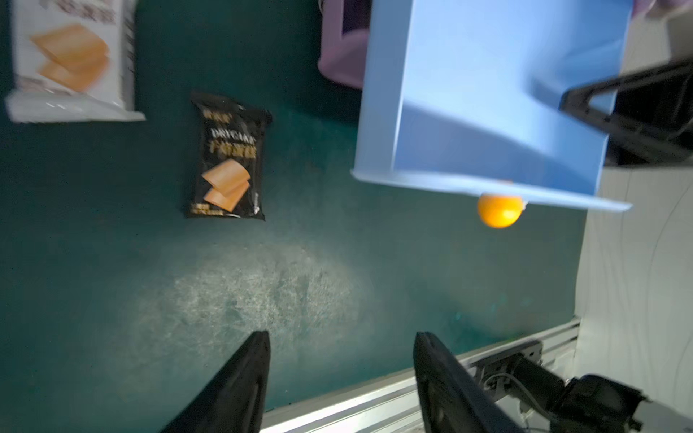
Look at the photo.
Can you measure the black cookie packet at [227, 157] to the surface at [96, 266] in centimeters? Answer in a sentence.
The distance is about 9.9 cm.
Give me the range from the camera to the black cookie packet at [227, 157]. Answer in centimeters. Tell me briefly.
Around 16.3 cm.
Which is closest to the camera between the surface at [556, 142] and the surface at [96, 266]? Answer in a sentence.
The surface at [96, 266] is the nearer one.
The surface at [383, 214] and the surface at [272, 123]: which is further from the camera? Answer in a sentence.
The surface at [383, 214] is farther.
Checking: how far is the surface at [615, 79] from my camera right now in centimeters? Tell me briefly.
Approximately 16.5 cm.
